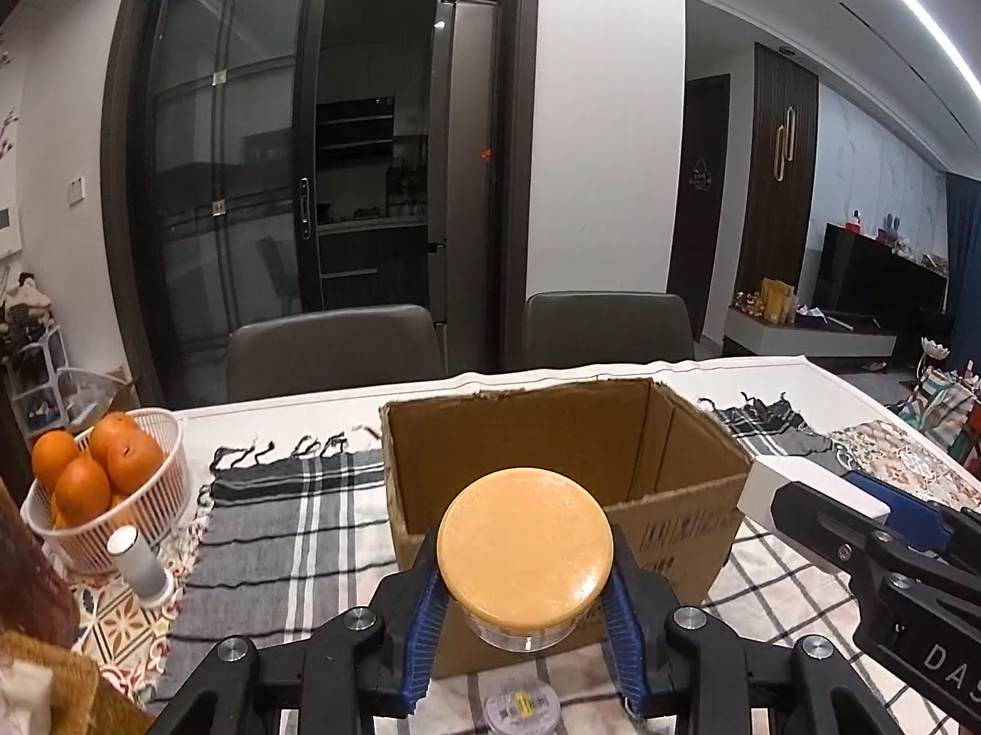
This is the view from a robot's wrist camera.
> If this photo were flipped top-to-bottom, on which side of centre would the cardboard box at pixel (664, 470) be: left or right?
right
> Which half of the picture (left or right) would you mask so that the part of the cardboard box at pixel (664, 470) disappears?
right
